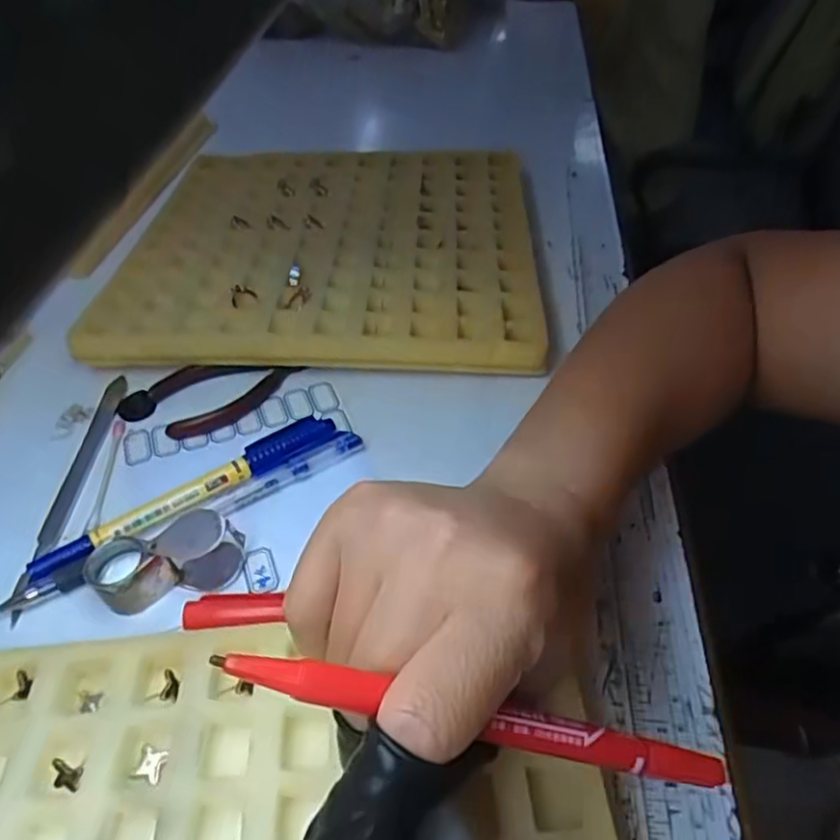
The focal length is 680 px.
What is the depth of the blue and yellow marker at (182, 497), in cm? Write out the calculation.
Edges: (25, 574), (332, 422)
Actual size parallel to the image plane ≈ 15.6 cm
Size in pixels = √((332 − 25)² + (574 − 422)²) = 343 px
Distance from the camera = focal length × actual size / size in pixels = 680 × 15.6 / 343 = 30.9 cm
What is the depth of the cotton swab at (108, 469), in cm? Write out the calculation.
Edges: (120, 420), (89, 530)
Actual size parallel to the image plane ≈ 5.5 cm
Size in pixels = √((120 − 89)² + (530 − 420)²) = 114 px
Distance from the camera = focal length × actual size / size in pixels = 680 × 5.5 / 114 = 32.8 cm
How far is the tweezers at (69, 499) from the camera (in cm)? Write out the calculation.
Edges: (122, 375), (23, 590)
Actual size parallel to the image plane ≈ 11.3 cm
Size in pixels = √((122 − 23)² + (590 − 375)²) = 237 px
Distance from the camera = focal length × actual size / size in pixels = 680 × 11.3 / 237 = 32.4 cm
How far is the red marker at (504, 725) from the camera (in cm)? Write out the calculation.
Edges: (211, 661), (725, 773)
Actual size parallel to the image plane ≈ 12.7 cm
Size in pixels = √((725 − 211)² + (773 − 661)²) = 526 px
Distance from the camera = focal length × actual size / size in pixels = 680 × 12.7 / 526 = 16.4 cm
